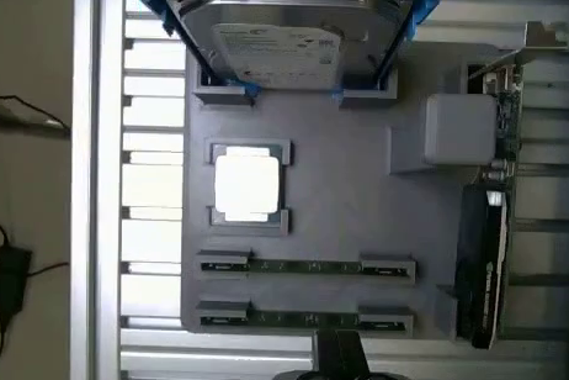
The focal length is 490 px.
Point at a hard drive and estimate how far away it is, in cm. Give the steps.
Pixel: (278, 20)
Edges: (154, 12), (417, 23)
Size in pixels = √((417 - 154)² + (23 - 12)²) = 263 px
Physical size ≈ 11.1 cm
Distance from the camera = focal length × physical size / size in pixels = 490 × 11.1 / 263 = 20.7 cm
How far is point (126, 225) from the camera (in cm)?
34.8
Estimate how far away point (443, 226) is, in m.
0.334
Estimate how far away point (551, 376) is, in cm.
34.5
